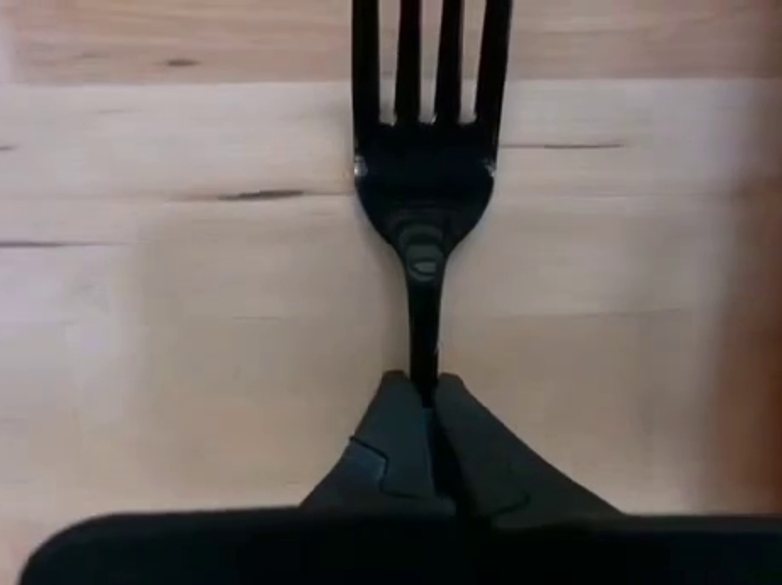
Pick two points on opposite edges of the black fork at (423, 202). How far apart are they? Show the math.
True span ≈ 2.3 cm
Edge pixels: (362, 202), (487, 202)
Span in pixels = 487 − 362 = 125 px
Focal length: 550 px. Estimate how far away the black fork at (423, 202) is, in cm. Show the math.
Depth = focal length × true span ÷ span in pixels = 550 × 2.3 ÷ 125 = 10.1 cm
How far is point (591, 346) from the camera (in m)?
0.11
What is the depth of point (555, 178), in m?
0.10
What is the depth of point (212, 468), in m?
0.12
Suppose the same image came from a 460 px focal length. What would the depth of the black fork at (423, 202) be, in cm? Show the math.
Depth = focal length × true span ÷ span in pixels = 460 × 2.3 ÷ 125 = 8.5 cm
